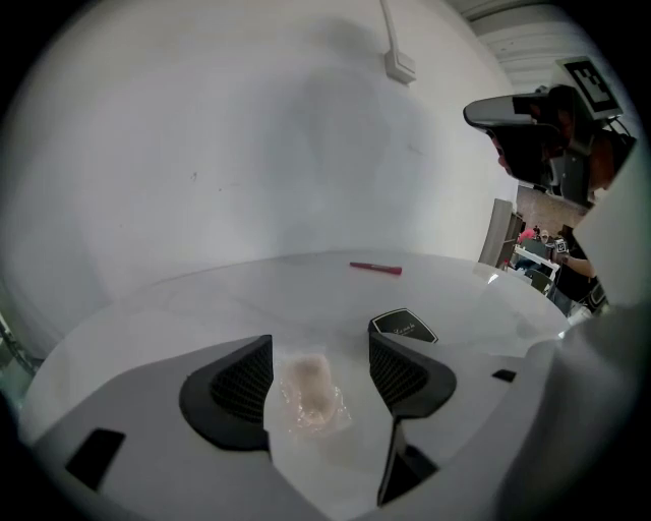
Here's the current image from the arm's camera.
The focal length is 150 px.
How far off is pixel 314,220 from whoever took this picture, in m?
0.379 meters

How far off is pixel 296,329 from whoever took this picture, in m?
0.193 meters

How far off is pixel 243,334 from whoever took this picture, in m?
0.180 meters

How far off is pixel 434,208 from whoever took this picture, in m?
0.496 meters

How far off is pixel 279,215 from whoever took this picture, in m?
0.346 meters

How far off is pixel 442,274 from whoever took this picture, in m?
0.325 meters

